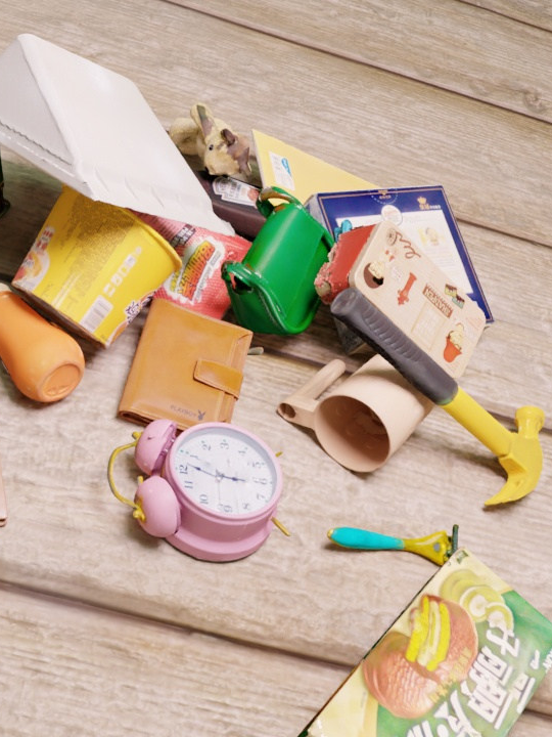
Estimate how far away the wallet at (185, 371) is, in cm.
90.1
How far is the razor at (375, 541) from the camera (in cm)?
84.4
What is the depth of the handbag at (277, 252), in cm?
96.5
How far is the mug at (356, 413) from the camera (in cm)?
92.2
